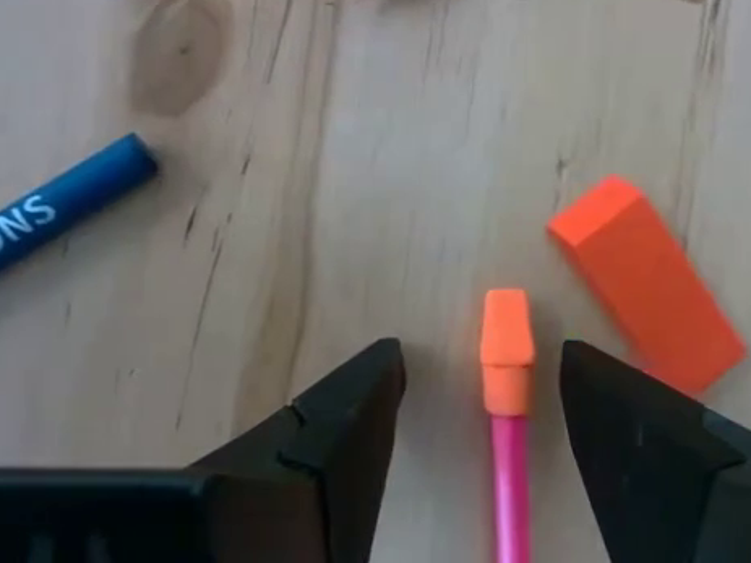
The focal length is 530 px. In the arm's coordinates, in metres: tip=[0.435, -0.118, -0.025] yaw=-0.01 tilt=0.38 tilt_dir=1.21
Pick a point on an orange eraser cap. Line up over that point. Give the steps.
Orange eraser cap: at (506, 349)
Spot straight below the gripper: (486, 367)
Gap right in the picture ≈ -0.001 m
Gap up in the picture ≈ 0.007 m
Picture right, in the arm's axes = (cos(yaw), sin(yaw)) = (cos(-0.01), sin(-0.01)) = (1.000, -0.010)
Picture up, in the arm's axes = (-sin(yaw), cos(yaw)) = (0.010, 1.000)
Move = gap right × picture right + gap up × picture up = -0.001 × (1.000, -0.010) + 0.007 × (0.010, 1.000) = (-0.001, 0.007) m
Target = tip + move = (0.435, -0.118) + (-0.001, 0.007) = (0.434, -0.111) m
Length of the move = √((-0.001)² + 0.007²) = 0.007 m
Already lined up (within 0.02 m)? 0.007 < 0.02, so yes
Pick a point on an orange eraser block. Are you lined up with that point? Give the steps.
Orange eraser block: at (646, 284)
Spot straight below the gripper: (486, 367)
Gap right in the picture ≈ 0.027 m
Gap up in the picture ≈ 0.017 m
Picture right, in the arm's axes = (cos(yaw), sin(yaw)) = (cos(-0.01), sin(-0.01)) = (1.000, -0.010)
Picture up, in the arm's axes = (-sin(yaw), cos(yaw)) = (0.010, 1.000)
Move = gap right × picture right + gap up × picture up = 0.027 × (1.000, -0.010) + 0.017 × (0.010, 1.000) = (0.027, 0.017) m
Target = tip + move = (0.435, -0.118) + (0.027, 0.017) = (0.462, -0.101) m
Length of the move = √(0.027² + 0.017²) = 0.032 m
Lined up (within 0.02 m)? 0.032 ≥ 0.02, so no
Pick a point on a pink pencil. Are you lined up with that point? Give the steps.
Pink pencil: at (508, 466)
Spot straight below the gripper: (486, 367)
Gap right in the picture ≈ -0.001 m
Gap up in the picture ≈ -0.013 m
Picture right, in the arm's axes = (cos(yaw), sin(yaw)) = (cos(-0.01), sin(-0.01)) = (1.000, -0.010)
Picture up, in the arm's axes = (-sin(yaw), cos(yaw)) = (0.010, 1.000)
Move = gap right × picture right + gap up × picture up = -0.001 × (1.000, -0.010) + (-0.013) × (0.010, 1.000) = (-0.001, -0.013) m
Target = tip + move = (0.435, -0.118) + (-0.001, -0.013) = (0.434, -0.131) m
Length of the move = √((-0.001)² + (-0.013)²) = 0.013 m
Lined up (within 0.02 m)? 0.013 < 0.02, so yes
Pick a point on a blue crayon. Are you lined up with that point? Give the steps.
Blue crayon: at (21, 231)
Spot straight below the gripper: (486, 367)
Gap right in the picture ≈ -0.076 m
Gap up in the picture ≈ 0.026 m
Picture right, in the arm's axes = (cos(yaw), sin(yaw)) = (cos(-0.01), sin(-0.01)) = (1.000, -0.010)
Picture up, in the arm's axes = (-sin(yaw), cos(yaw)) = (0.010, 1.000)
Move = gap right × picture right + gap up × picture up = -0.076 × (1.000, -0.010) + 0.026 × (0.010, 1.000) = (-0.076, 0.027) m
Target = tip + move = (0.435, -0.118) + (-0.076, 0.027) = (0.359, -0.091) m
Length of the move = √((-0.076)² + 0.027²) = 0.081 m
Lined up (within 0.02 m)? 0.081 ≥ 0.02, so no
